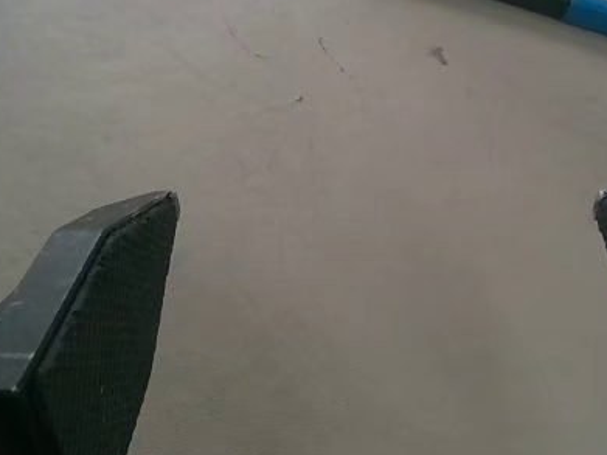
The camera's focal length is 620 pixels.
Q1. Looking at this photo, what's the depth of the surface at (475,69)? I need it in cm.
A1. The depth is 18.2 cm.

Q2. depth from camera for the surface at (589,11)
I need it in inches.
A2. Somewhere near 7.9 in.

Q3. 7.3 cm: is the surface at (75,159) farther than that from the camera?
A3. yes

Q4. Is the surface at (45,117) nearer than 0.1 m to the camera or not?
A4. no

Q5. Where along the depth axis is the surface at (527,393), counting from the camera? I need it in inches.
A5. 4.8 in, roughly.

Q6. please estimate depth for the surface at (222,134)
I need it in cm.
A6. Close to 15.6 cm.

